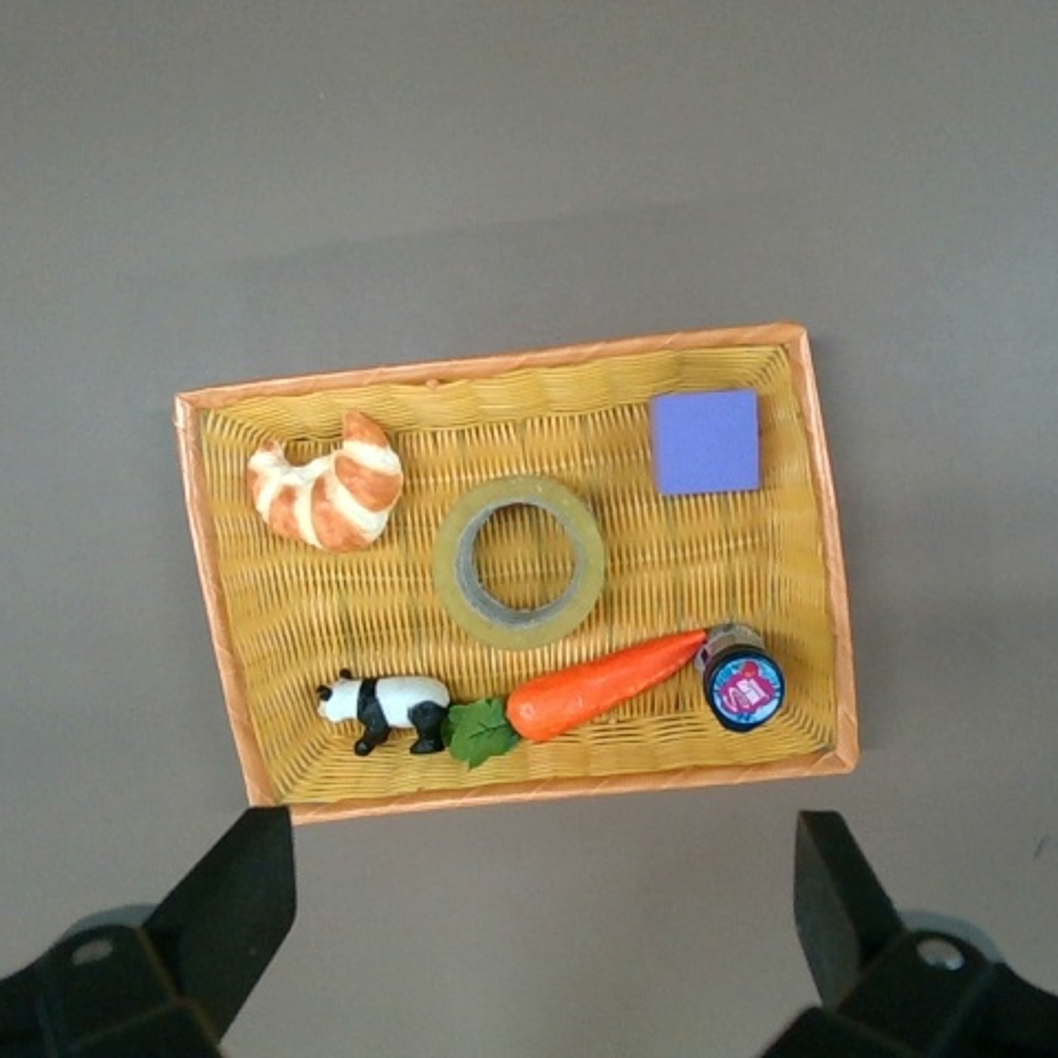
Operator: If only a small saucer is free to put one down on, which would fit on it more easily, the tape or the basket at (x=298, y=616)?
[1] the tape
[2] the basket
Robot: 1
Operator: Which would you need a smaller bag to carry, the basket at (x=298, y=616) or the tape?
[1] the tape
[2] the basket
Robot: 1
